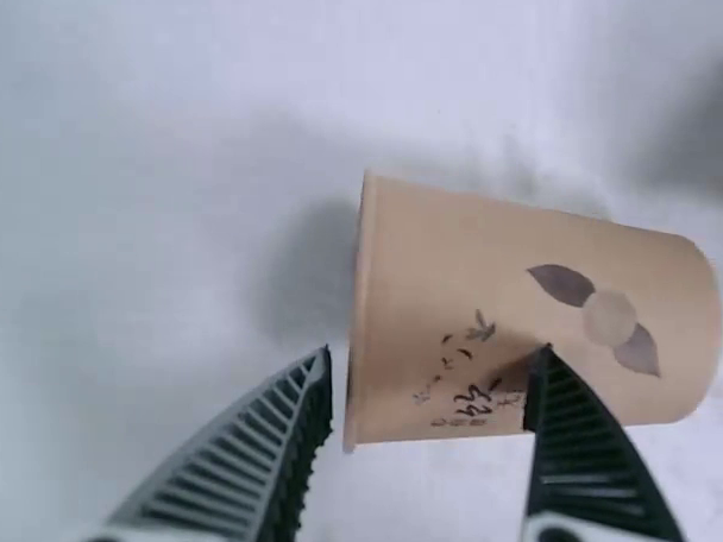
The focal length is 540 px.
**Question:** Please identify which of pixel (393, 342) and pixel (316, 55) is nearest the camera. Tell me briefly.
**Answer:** pixel (393, 342)

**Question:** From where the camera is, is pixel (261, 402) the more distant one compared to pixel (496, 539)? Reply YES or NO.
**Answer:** NO.

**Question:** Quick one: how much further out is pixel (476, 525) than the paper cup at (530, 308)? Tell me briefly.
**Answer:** 7.1cm more distance.

